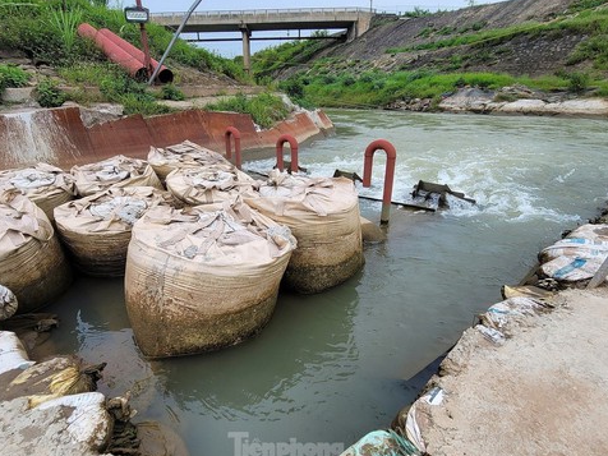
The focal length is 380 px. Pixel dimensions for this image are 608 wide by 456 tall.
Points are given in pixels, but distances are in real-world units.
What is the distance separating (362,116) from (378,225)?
46.7 feet

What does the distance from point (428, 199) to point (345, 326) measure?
10.1ft

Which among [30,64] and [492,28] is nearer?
[30,64]

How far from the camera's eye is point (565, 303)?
2275mm

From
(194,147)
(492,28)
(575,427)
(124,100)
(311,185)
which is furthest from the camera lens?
(492,28)

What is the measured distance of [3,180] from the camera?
3307 millimetres

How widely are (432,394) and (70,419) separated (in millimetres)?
1482

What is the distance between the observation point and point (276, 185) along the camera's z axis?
3.20 m

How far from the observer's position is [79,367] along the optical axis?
1.85 meters

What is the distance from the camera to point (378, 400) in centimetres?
211

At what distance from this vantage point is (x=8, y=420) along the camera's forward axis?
56.9 inches

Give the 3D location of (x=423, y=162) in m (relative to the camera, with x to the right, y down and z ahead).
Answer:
(2.43, -1.34, 7.83)

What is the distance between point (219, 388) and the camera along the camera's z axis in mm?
2144

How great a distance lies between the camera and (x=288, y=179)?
3.26 m

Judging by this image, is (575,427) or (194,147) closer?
(575,427)

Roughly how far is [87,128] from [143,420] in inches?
203

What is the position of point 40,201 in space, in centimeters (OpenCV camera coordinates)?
(-233, -24, 320)

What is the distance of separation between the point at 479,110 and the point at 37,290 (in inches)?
740

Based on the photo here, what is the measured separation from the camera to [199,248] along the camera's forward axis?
6.90 ft

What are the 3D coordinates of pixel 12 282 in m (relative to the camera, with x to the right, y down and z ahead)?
(-1.93, 0.36, 2.39)

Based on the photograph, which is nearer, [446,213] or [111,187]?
[111,187]

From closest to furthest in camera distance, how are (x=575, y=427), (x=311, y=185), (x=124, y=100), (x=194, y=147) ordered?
(x=575, y=427), (x=311, y=185), (x=194, y=147), (x=124, y=100)

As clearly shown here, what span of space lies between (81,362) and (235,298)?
35.5 inches
